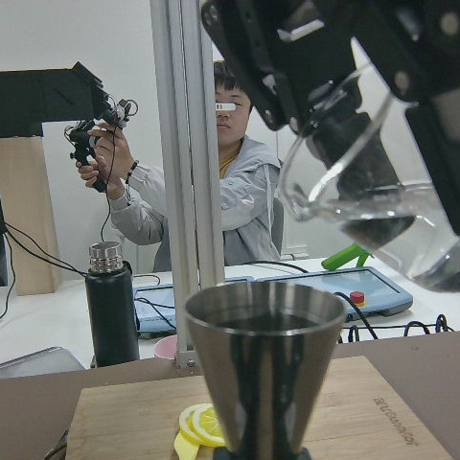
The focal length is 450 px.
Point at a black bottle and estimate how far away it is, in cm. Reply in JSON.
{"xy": [109, 278], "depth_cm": 67.6}
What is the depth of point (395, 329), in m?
0.820
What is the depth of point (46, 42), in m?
2.202
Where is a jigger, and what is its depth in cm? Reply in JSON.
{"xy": [263, 335], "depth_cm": 13.3}
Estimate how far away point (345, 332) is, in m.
0.815
